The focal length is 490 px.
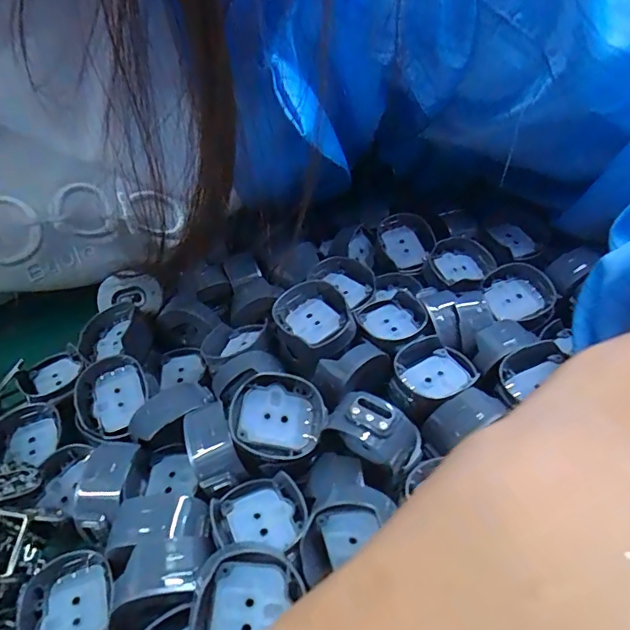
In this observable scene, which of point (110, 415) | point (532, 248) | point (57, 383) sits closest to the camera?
point (110, 415)

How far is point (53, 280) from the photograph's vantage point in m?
0.222

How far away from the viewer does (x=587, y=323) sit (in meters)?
0.148

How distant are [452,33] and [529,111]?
0.041 metres

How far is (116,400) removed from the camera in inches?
6.75

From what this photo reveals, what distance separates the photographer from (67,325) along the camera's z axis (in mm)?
223

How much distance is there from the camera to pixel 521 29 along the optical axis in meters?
0.165

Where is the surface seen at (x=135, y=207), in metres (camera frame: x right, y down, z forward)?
(-0.074, -0.045, 0.204)

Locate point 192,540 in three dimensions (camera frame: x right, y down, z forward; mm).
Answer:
(-33, 60, 131)

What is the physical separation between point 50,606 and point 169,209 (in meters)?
0.143

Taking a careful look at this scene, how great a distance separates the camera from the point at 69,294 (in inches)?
8.88

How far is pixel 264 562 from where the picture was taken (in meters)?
0.114

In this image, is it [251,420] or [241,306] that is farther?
[241,306]

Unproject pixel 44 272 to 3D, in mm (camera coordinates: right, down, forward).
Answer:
(-120, -19, 217)

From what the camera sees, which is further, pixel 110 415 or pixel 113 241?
pixel 113 241

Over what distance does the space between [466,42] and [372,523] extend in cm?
16.0

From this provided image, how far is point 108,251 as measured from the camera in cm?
22.7

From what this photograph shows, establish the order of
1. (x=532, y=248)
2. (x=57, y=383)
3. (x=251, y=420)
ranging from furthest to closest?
1. (x=532, y=248)
2. (x=57, y=383)
3. (x=251, y=420)

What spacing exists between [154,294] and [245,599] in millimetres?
133

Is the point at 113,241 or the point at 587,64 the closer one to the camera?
the point at 587,64

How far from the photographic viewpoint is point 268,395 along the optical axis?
0.150m

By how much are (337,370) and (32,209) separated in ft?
0.472

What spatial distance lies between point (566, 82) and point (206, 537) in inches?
7.25
